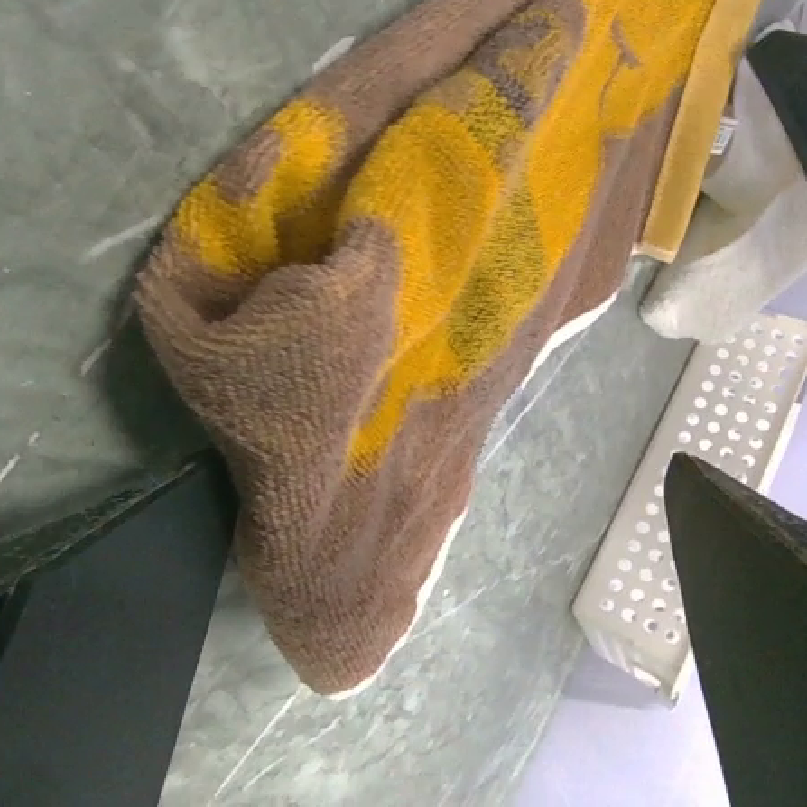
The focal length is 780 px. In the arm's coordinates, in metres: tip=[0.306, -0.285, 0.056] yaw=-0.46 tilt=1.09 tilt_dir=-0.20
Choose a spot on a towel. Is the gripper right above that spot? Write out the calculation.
Towel: at (405, 233)
Spot straight below the gripper: (357, 433)
Offset right in the picture: about 0.014 m
Offset up in the picture: about 0.040 m
Picture right, in the arm's axes = (cos(yaw), sin(yaw)) = (cos(-0.46), sin(-0.46)) = (0.896, -0.444)
Picture up, in the arm's axes = (-sin(yaw), cos(yaw)) = (0.444, 0.896)
Move = offset right * picture right + offset up * picture up = 0.014 * (0.896, -0.444) + 0.040 * (0.444, 0.896) = (0.030, 0.030) m
Goal = tip + move = (0.306, -0.285) + (0.030, 0.030) = (0.336, -0.255) m
Distance to move = sqrt(0.030^2 + 0.030^2) = 0.042 m
Lined up (within 0.02 m)? 0.042 >= 0.02, so no
